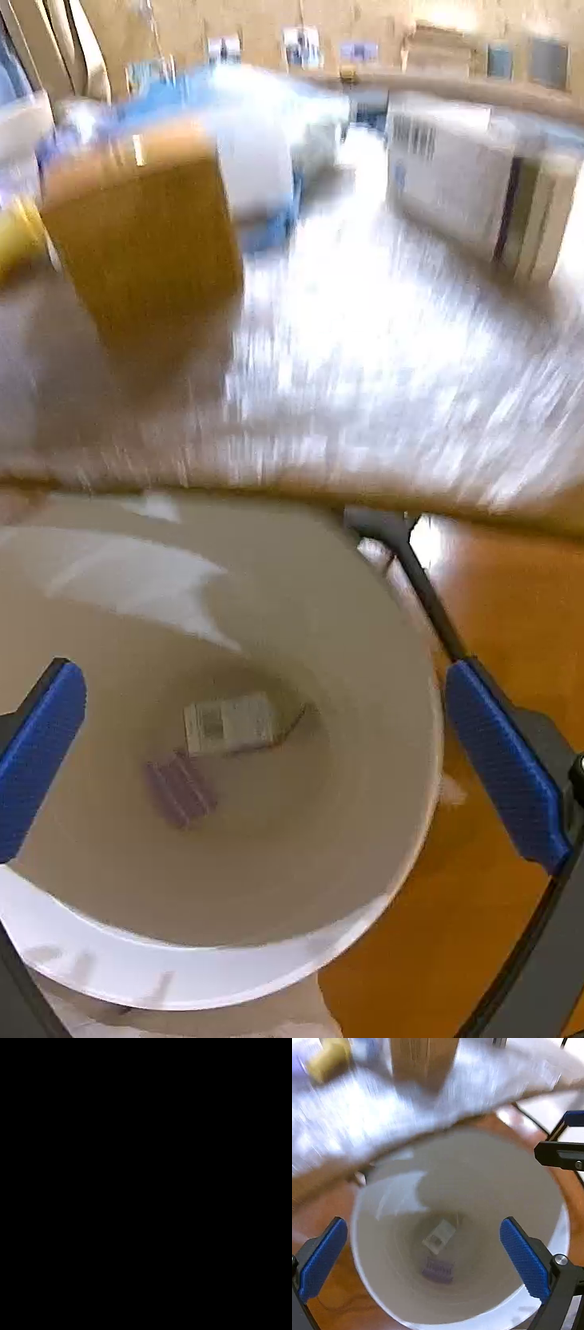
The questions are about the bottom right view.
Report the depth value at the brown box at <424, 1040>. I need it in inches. ~5.1 inches
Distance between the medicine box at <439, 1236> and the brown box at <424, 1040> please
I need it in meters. ~0.365 meters
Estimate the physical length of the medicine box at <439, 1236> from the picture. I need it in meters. ~0.075 meters
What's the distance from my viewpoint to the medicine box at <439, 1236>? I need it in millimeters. ~396 millimeters
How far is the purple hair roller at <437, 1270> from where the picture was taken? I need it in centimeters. ~36.5 centimeters
